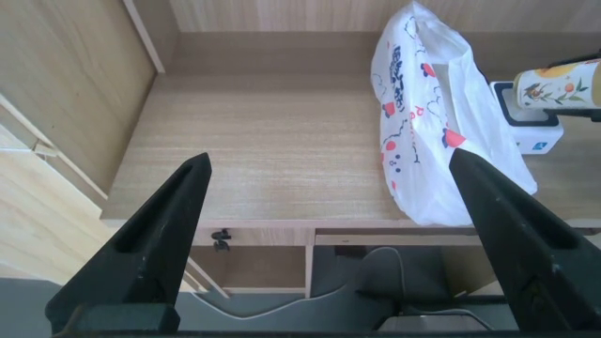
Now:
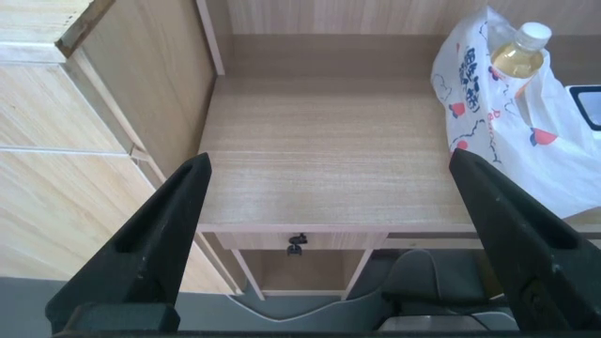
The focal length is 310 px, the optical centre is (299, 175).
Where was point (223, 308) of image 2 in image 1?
[189, 306]
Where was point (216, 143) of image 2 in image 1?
[146, 139]
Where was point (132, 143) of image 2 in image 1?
[37, 138]
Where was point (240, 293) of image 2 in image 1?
[205, 291]
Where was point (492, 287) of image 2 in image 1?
[456, 285]
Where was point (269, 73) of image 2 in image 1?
[209, 71]
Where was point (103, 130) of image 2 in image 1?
out of view
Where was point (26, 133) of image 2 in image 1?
out of view
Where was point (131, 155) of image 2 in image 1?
[35, 150]
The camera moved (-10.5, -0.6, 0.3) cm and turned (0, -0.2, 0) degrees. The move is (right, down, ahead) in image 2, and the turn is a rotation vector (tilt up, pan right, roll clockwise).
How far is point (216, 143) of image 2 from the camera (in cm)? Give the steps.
Same point in image 1: (146, 139)
Lens distortion: small
Corrected for the turn = (146, 139) rotated by (0, 0.2, 0) degrees = (147, 139)
Shift in x = 147 − 216 = -69 px
Pixels from centre = 147 − 299 = -152 px
Depth = (focal length × move right − pixels from centre × move ahead) ÷ shift = (310 × (-10.5) − (-152) × 0.3) ÷ (-69) = (-3255 − (-45.6)) ÷ (-69) = -3209.4 ÷ (-69) = 46.5 cm
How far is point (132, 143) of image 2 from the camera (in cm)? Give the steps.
Same point in image 1: (37, 138)
Lens distortion: small
Corrected for the turn = (37, 138) rotated by (0, 0.2, 0) degrees = (39, 138)
Shift in x = 39 − 132 = -93 px
Pixels from centre = 39 − 299 = -260 px
Depth = (focal length × move right − pixels from centre × move ahead) ÷ shift = (310 × (-10.5) − (-260) × 0.3) ÷ (-93) = (-3255 − (-78)) ÷ (-93) = -3177 ÷ (-93) = 34.2 cm
